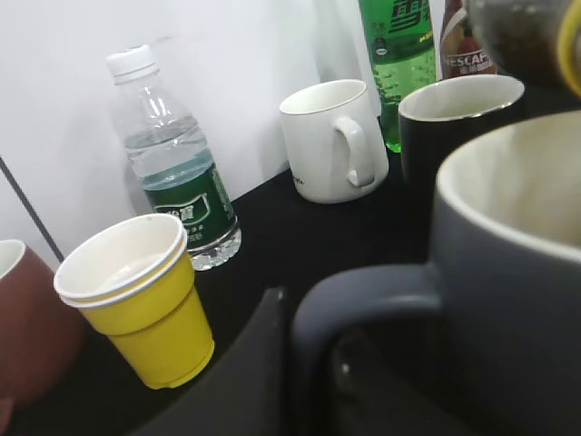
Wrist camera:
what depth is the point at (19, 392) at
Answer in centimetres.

The depth is 26.0 centimetres.

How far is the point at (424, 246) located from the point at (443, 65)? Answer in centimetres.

roughly 25.3 centimetres

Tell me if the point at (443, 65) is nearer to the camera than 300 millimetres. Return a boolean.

False

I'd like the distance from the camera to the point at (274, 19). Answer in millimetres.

That's 434 millimetres.

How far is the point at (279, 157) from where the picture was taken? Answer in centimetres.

It's 46.8 centimetres away.

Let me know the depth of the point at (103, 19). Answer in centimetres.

The depth is 34.7 centimetres.

